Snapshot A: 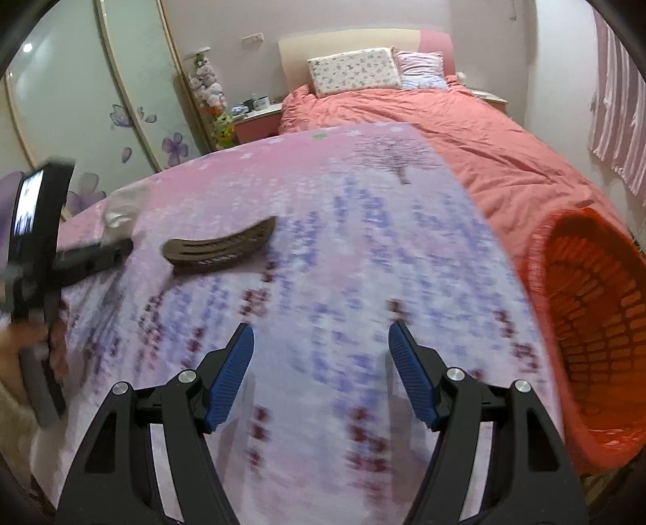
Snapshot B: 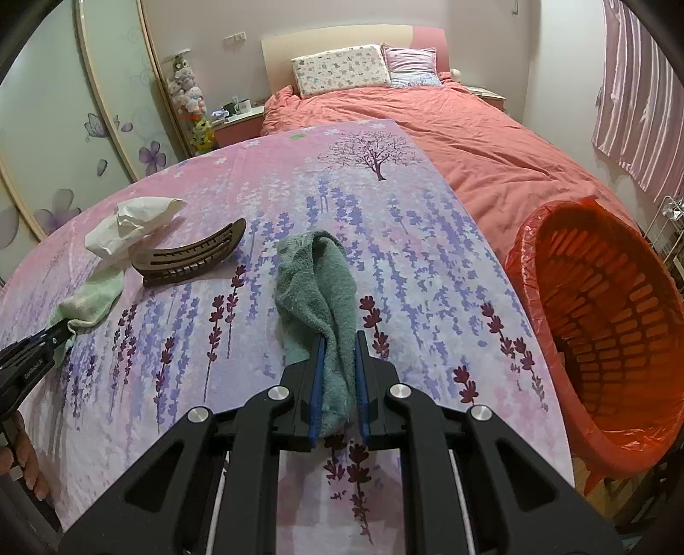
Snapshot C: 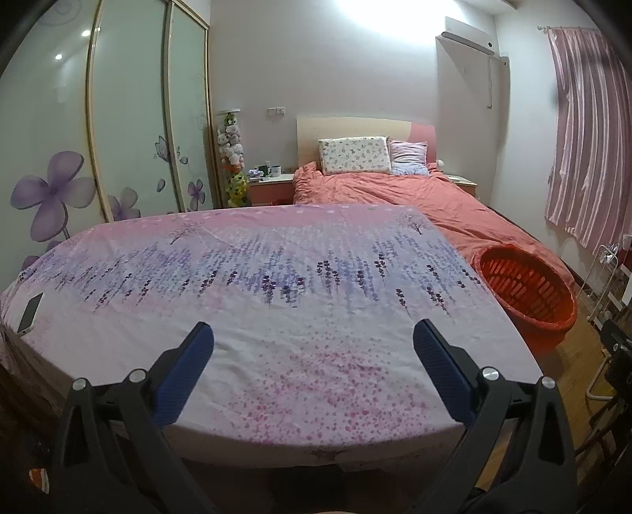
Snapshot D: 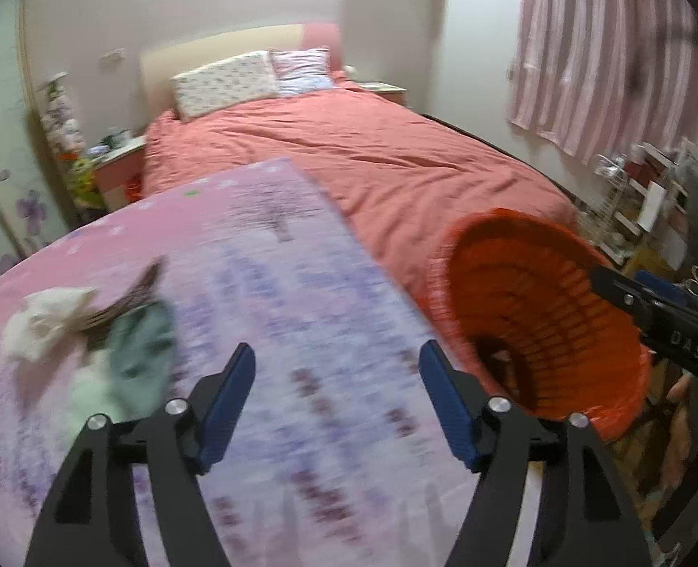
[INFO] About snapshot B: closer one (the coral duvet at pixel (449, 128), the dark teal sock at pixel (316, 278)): the dark teal sock
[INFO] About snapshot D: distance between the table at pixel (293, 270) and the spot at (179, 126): 170.3 cm
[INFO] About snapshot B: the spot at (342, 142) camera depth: 29.4 cm
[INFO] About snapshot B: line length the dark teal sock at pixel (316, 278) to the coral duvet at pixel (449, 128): 117.5 cm
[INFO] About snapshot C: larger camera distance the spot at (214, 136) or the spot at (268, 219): the spot at (214, 136)
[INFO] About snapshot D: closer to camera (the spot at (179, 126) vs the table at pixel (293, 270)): the table at pixel (293, 270)
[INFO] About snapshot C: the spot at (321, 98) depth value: 204.3 cm
